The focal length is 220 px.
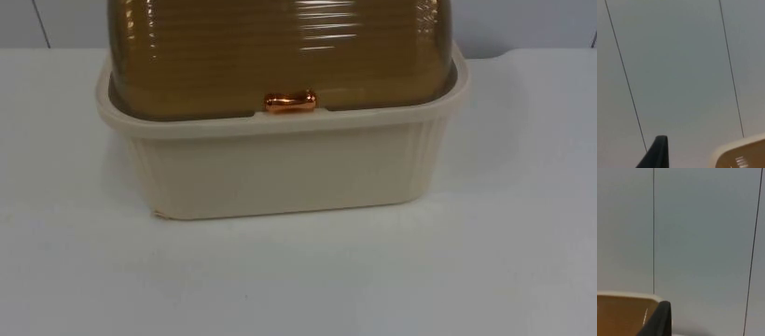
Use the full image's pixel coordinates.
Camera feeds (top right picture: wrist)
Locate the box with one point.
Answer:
(736,145)

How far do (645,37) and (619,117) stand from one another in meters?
0.219

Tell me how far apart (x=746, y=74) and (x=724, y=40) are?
11.9 centimetres

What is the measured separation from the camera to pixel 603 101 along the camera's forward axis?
562mm

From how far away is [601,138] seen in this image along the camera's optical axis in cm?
58.0

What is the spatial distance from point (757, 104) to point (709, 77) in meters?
0.174

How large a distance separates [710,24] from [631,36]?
0.207 metres

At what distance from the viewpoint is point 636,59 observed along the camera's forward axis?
0.560 metres

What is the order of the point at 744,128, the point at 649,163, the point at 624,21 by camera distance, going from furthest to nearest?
the point at 744,128 > the point at 624,21 > the point at 649,163

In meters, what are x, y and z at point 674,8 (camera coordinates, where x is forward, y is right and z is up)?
(0.557, -0.017, 0.187)

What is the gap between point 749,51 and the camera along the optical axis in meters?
0.626

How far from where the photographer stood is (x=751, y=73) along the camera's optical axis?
642 mm

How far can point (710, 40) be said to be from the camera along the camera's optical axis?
595 mm

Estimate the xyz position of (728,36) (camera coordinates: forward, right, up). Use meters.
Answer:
(0.606, 0.127, 0.128)

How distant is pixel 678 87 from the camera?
600mm

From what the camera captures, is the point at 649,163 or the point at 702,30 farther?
the point at 702,30

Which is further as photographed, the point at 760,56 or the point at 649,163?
the point at 760,56

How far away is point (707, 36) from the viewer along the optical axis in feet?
1.937
